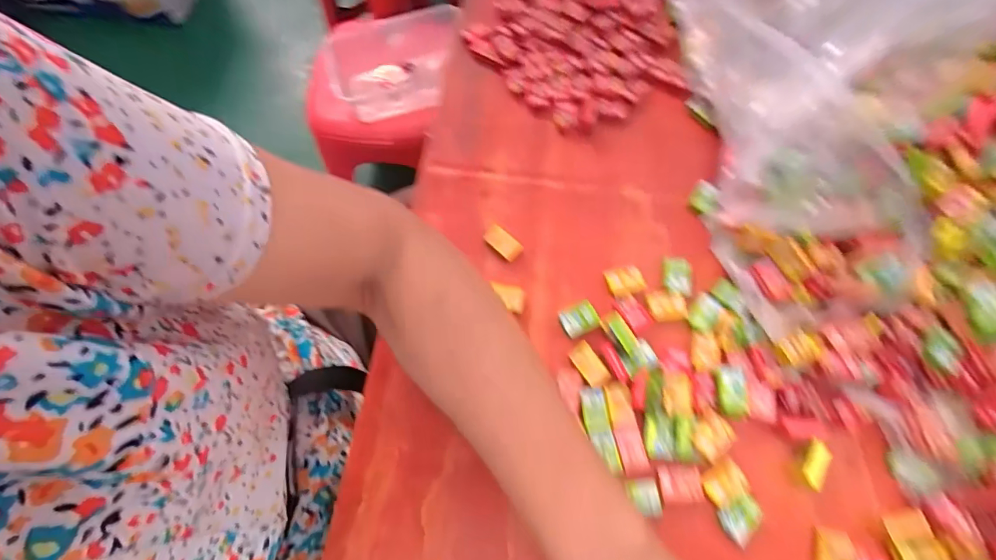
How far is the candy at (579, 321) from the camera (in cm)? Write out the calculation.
Endpoints: (562, 328), (596, 312)
Physical span: about 2.8 cm
Span in pixels = sqrt((596 - 562)^2 + (328 - 312)^2) = 38 px
Focal length: about 440 px
Depth = focal length * physical span / span in pixels = 440 * 2.8 / 38 = 32.4 cm
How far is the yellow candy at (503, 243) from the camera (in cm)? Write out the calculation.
Endpoints: (487, 228), (518, 256)
Physical span: about 3.2 cm
Span in pixels = sqrt((518 - 487)^2 + (256 - 228)^2) = 42 px
Depth = focal length * physical span / span in pixels = 440 * 3.2 / 42 = 33.5 cm
